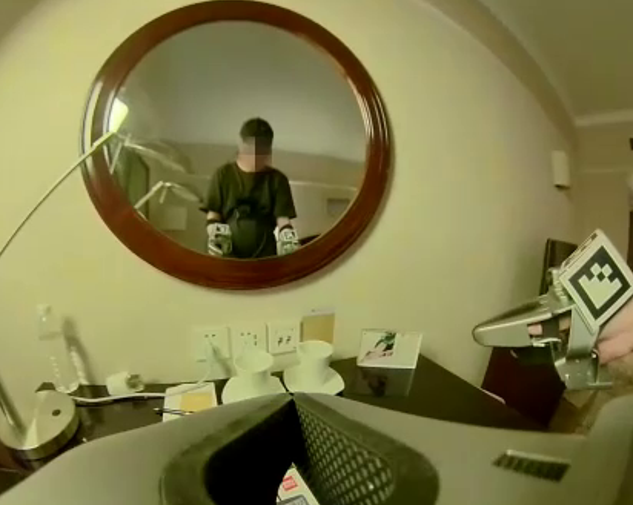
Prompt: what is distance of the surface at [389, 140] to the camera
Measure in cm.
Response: 67.2 cm or so.

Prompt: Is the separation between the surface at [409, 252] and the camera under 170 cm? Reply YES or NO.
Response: YES

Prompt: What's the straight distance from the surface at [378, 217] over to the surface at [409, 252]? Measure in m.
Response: I get 0.168 m.

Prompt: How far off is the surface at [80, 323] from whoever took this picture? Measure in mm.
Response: Somewhere near 365 mm.

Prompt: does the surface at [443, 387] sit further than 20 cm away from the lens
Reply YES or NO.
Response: YES

